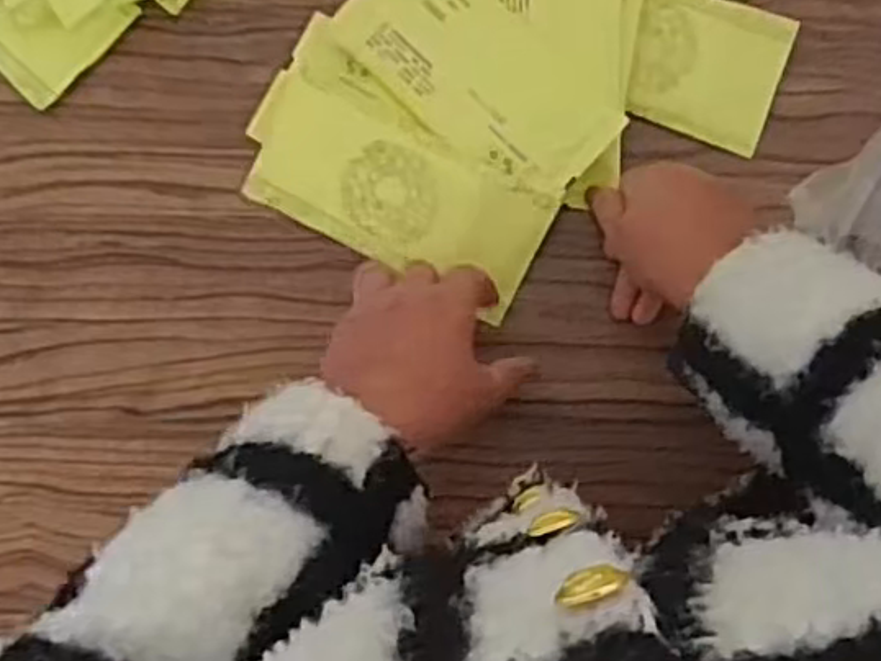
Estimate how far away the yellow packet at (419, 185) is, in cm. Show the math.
Opposite edges: (262, 125), (532, 263)
Actual span: about 18.2 cm
Span in the image = sqrt((532 - 262)^2 + (263 - 125)^2) = 303 px
Focal length: about 1000 px
Distance = focal length * actual span / span in the image = 1000 * 18.2 / 303 = 60.1 cm
